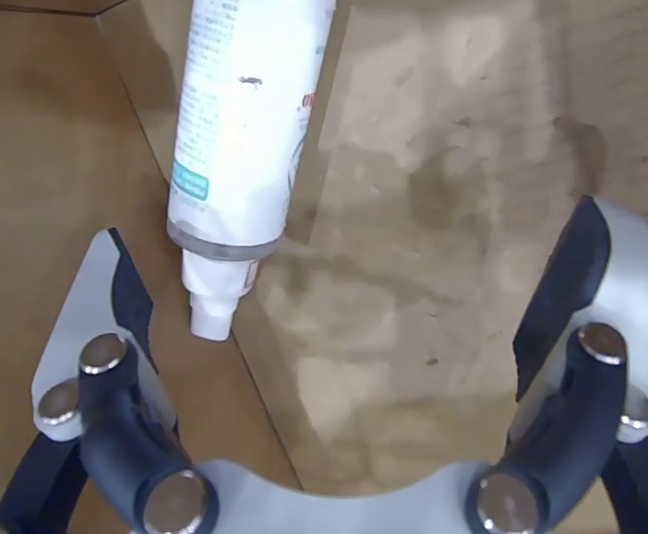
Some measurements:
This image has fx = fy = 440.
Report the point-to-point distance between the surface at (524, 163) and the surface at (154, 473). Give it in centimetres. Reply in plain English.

Around 13.3 cm.

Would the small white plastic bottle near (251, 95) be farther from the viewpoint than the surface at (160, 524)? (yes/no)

yes

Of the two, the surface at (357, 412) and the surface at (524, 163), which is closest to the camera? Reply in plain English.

Going with the surface at (524, 163).

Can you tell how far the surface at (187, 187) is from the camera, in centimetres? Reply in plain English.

The camera is 14.8 cm from the surface at (187, 187).

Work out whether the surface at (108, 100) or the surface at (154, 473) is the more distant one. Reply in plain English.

The surface at (108, 100).

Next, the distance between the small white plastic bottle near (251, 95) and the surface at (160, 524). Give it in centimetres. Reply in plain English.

They're about 10.5 cm apart.

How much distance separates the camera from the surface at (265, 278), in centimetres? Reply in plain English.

19.5 cm, roughly.

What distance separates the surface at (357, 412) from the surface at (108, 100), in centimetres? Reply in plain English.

I get 16.9 cm.

